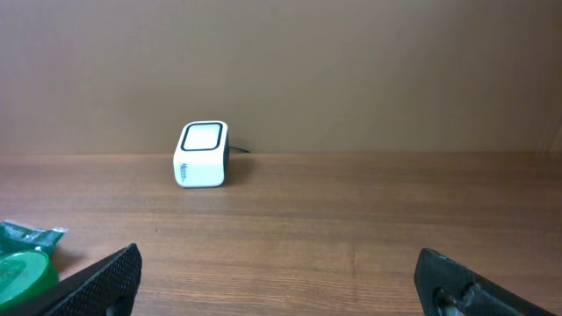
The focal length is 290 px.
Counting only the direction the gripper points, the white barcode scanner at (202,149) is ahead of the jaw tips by 40.1 cm.
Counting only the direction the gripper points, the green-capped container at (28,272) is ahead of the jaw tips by 10.2 cm.
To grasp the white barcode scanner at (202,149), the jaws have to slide left.
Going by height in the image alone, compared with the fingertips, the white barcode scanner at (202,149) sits higher.
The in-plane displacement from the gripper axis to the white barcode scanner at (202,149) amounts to 14.0 cm to the left and 13.0 cm down.
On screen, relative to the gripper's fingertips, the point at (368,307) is lower.
